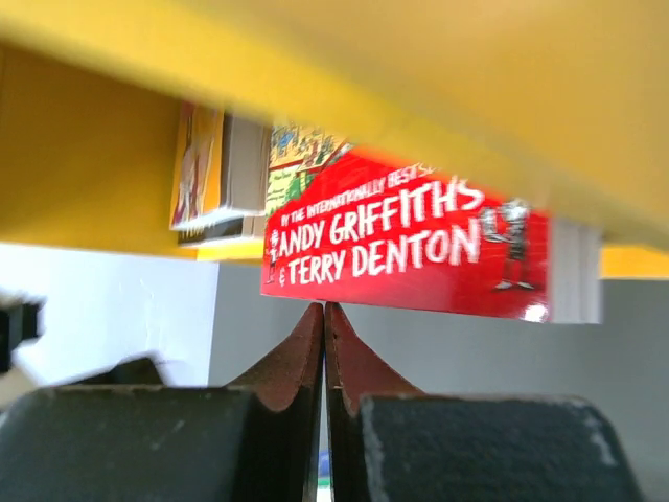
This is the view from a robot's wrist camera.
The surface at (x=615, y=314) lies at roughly 26.8 centimetres from the camera.
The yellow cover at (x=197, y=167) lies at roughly 27.6 centimetres from the camera.
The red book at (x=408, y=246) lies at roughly 10.3 centimetres from the camera.
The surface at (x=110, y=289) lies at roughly 70.3 centimetres from the camera.
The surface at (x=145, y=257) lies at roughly 73.5 centimetres from the camera.
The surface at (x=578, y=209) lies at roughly 7.7 centimetres from the camera.
